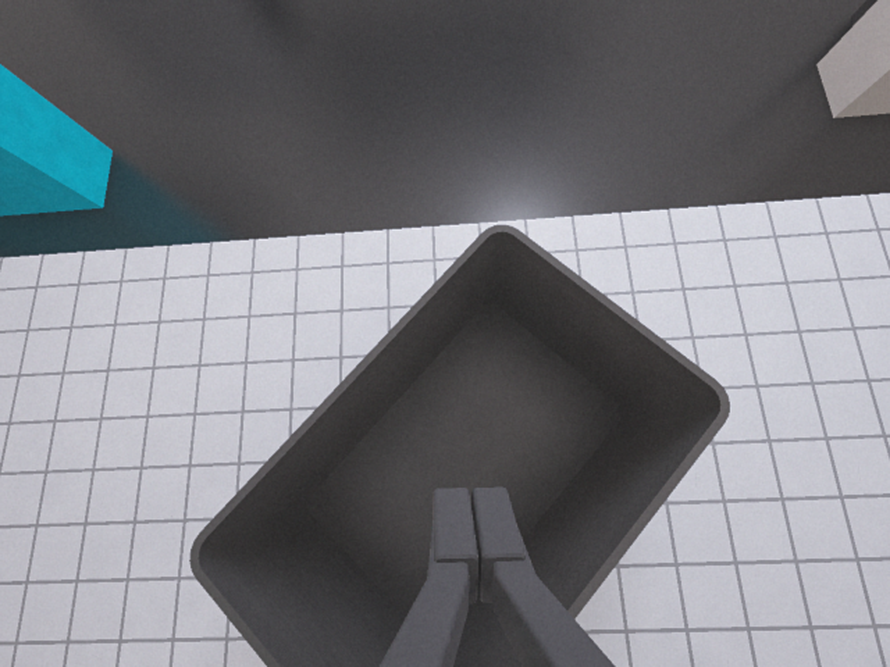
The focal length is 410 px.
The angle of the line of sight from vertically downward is 14 deg.
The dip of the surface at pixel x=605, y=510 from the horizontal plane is 90 deg.
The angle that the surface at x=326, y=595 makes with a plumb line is 0 deg.
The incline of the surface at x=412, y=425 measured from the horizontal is 0 deg.
